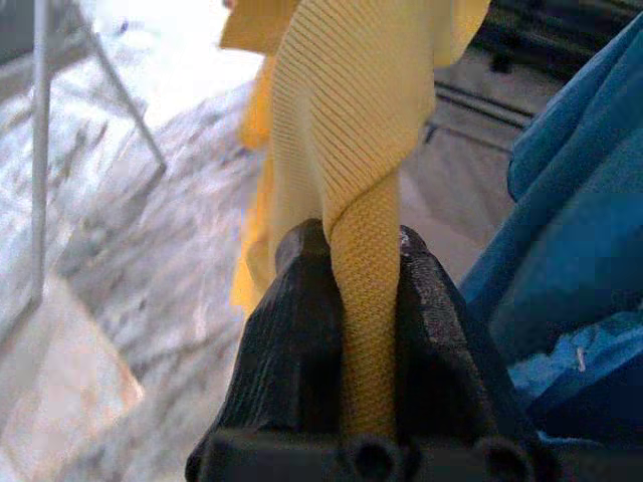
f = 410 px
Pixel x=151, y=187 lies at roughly 975 millimeters from the camera.
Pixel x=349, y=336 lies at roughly 63 millimeters from the camera.
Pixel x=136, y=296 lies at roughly 823 millimeters from the camera.
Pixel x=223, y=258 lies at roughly 897 millimeters from the camera.
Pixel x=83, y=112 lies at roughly 1077 millimeters from the camera.
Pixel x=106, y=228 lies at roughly 898 millimeters from the camera.
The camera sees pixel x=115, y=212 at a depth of 923 millimeters.
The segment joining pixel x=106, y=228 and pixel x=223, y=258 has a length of 266 millimeters.
